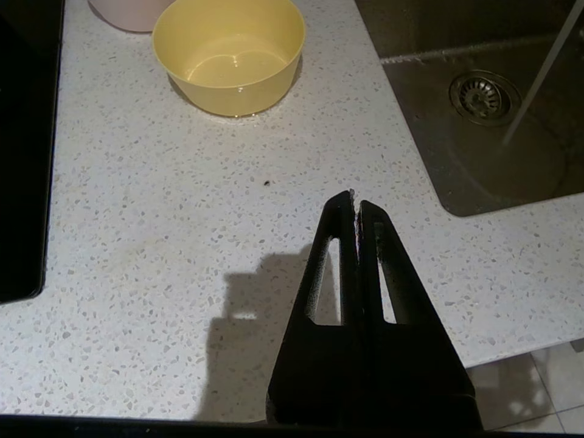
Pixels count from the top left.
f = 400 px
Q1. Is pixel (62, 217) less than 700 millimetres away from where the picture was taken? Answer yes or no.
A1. Yes

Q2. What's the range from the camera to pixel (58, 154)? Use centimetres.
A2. 32.5 centimetres

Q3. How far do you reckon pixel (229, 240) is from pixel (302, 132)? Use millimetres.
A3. 108 millimetres

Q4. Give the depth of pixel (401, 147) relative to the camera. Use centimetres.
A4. 30.9 centimetres

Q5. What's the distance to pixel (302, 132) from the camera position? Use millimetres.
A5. 322 millimetres

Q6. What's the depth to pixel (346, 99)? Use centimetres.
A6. 33.4 centimetres

